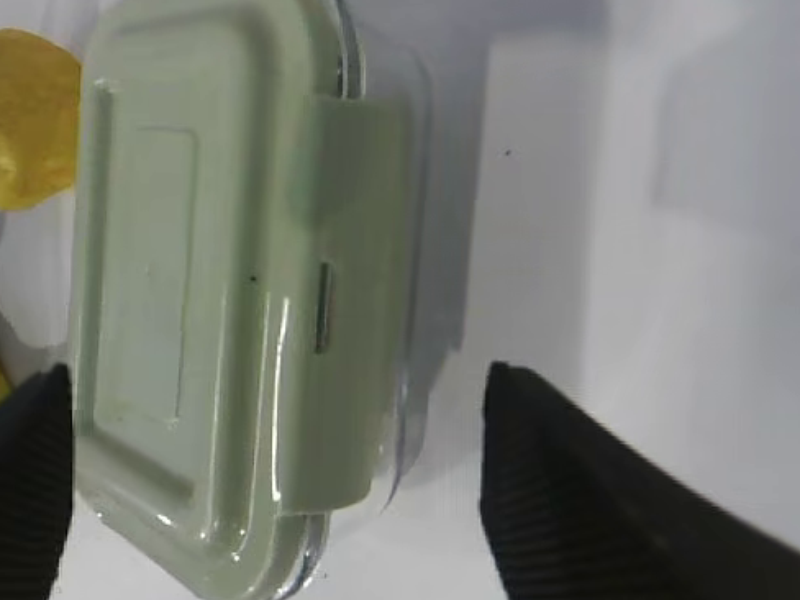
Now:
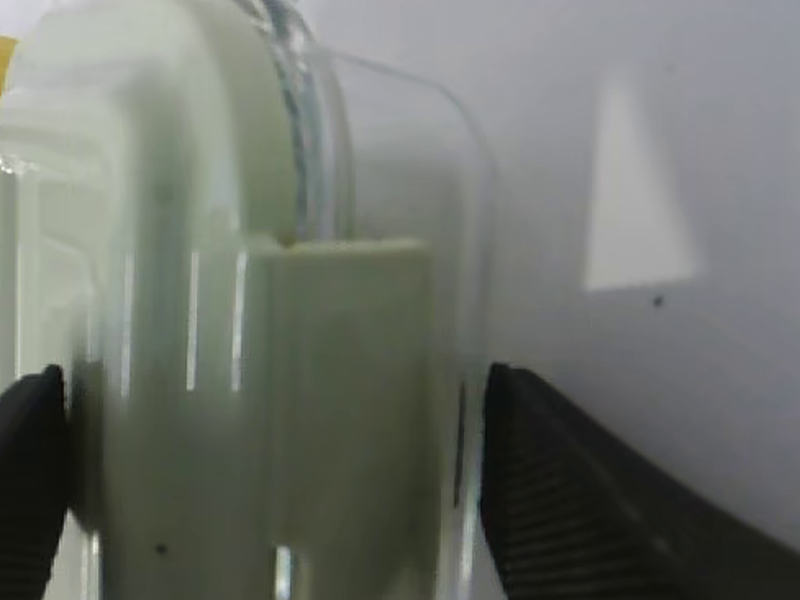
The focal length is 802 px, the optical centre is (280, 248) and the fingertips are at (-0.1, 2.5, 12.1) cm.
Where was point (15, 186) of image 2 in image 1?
[111, 101]
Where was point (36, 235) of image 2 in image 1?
[131, 132]
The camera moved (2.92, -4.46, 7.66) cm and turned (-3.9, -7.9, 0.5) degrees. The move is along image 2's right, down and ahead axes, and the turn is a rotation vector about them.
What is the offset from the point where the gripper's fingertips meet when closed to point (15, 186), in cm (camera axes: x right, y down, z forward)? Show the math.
In image 1: (111, 101)
Lens distortion: small
With the camera's turn undone = (111, 101) rotated by (3.9, 7.9, -0.5) degrees = (221, 48)
Disparity in x = 221 - 15 = 206 px
Pixels from centre = 221 - 280 = -59 px
Depth = (focal length * move right - pixels from centre * move ahead) / disparity = (802 * 2.92 - (-59) * 7.66) / 206 = (2341.84 - (-451.94)) / 206 = 2793.78 / 206 = 13.6 cm
Right of the camera = (x - centre x) * depth / focal length = (15 - 280) * 13.6 / 802 = -4.5 cm
Down from the camera = (y - centre y) * depth / focal length = (186 - 248) * 13.6 / 802 = -1.1 cm
Offset = (right, down, depth) - fingertips = (-4.5, -1.1, 13.6) - (-0.1, 2.5, 12.1) = (-4.4, -3.6, 1.5) cm
Is that point where the fingertips would close? no
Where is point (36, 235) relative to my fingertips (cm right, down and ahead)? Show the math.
In image 1: (131, 132)
Lens distortion: small
With the camera's turn undone = (131, 132) rotated by (3.9, 7.9, -0.5) degrees = (241, 79)
Disparity in x = 241 - 36 = 205 px
Pixels from centre = 241 - 280 = -39 px
Depth = (focal length * move right - pixels from centre * move ahead) / disparity = (802 * 2.92 - (-39) * 7.66) / 205 = (2341.84 - (-298.74)) / 205 = 2640.58 / 205 = 12.9 cm
Right of the camera = (x - centre x) * depth / focal length = (36 - 280) * 12.9 / 802 = -3.9 cm
Down from the camera = (y - centre y) * depth / focal length = (235 - 248) * 12.9 / 802 = -0.2 cm
Offset = (right, down, depth) - fingertips = (-3.9, -0.2, 12.9) - (-0.1, 2.5, 12.1) = (-3.8, -2.7, 0.8) cm
Is that point where the fingertips would close? no
